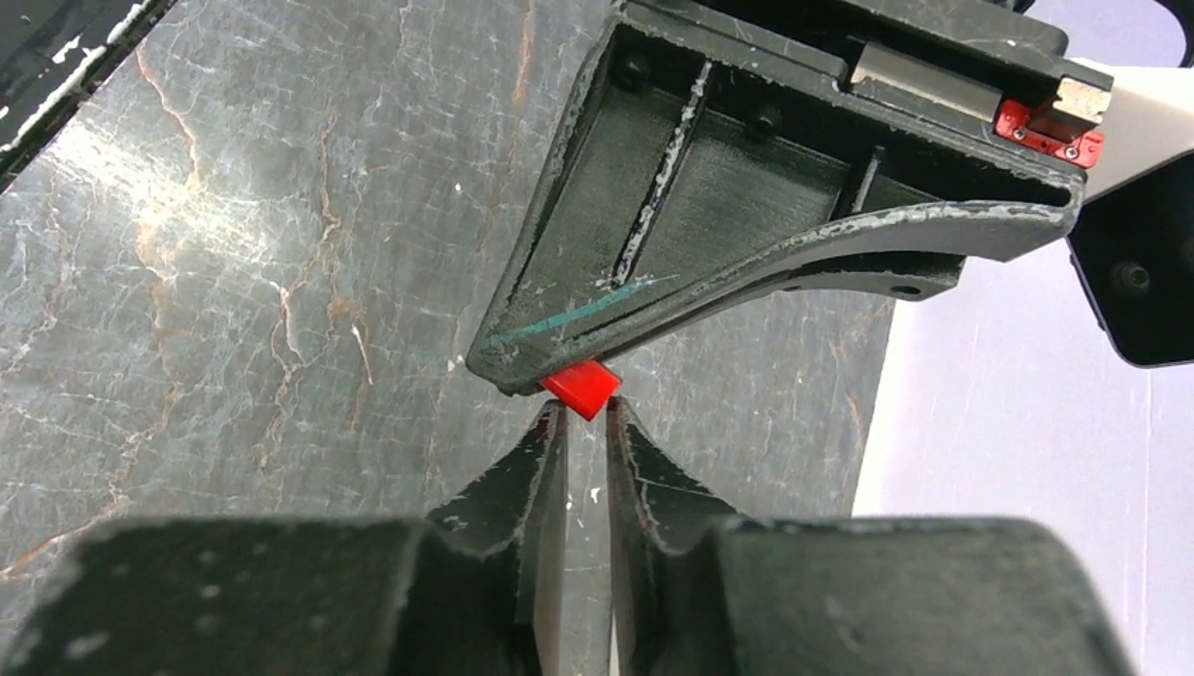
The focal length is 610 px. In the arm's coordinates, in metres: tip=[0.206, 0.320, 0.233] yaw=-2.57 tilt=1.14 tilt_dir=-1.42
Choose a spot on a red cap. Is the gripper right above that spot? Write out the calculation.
Red cap: at (582, 383)
Going straight down, the gripper lands at: (310, 401)
Error right in the image: about -0.009 m (measured in the arm's xy plane; from this camera angle, the point appears right of the landing spot)
Error up in the image: about 0.006 m
Image right, in the arm's axes = (cos(yaw), sin(yaw)) = (cos(-2.57), sin(-2.57)) = (-0.841, -0.541)
Image up, in the arm's axes = (-sin(yaw), cos(yaw)) = (0.541, -0.841)
Move = error right * image right + error up * image up = -0.009 * (-0.841, -0.541) + 0.006 * (0.541, -0.841) = (0.011, 0.000) m
Goal = tip + move = (0.206, 0.320) + (0.011, 0.000) = (0.217, 0.320) m
Distance to move = sqrt(0.011^2 + 0.000^2) = 0.011 m
Lined up (within 0.02 m)? 0.011 < 0.02, so yes
